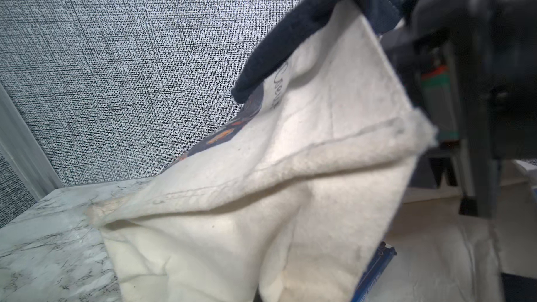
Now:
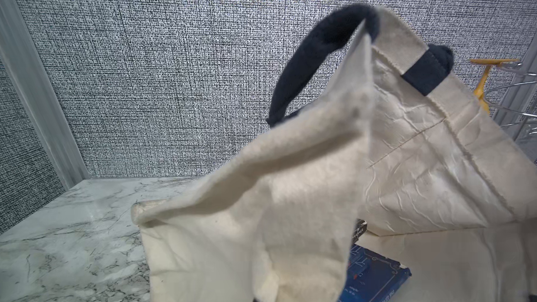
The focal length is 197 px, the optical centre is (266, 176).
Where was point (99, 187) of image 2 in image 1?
[73, 195]
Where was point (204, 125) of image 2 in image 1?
[180, 118]
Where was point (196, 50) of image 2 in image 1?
[162, 37]
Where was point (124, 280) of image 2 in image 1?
[99, 291]
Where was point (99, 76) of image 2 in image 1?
[57, 74]
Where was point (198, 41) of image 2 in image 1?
[162, 27]
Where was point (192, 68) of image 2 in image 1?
[160, 58]
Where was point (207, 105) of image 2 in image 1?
[182, 97]
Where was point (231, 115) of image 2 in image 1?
[208, 105]
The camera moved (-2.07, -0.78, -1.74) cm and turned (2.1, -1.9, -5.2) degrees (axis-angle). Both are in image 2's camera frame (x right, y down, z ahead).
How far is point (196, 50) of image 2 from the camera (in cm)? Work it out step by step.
In image 1: (162, 37)
Lens distortion: small, but non-square pixels can throw off triangulation
Depth ≈ 44.6 cm
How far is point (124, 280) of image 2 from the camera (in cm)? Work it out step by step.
In image 1: (99, 291)
Lens distortion: small, but non-square pixels can throw off triangulation
Depth ≈ 26.0 cm
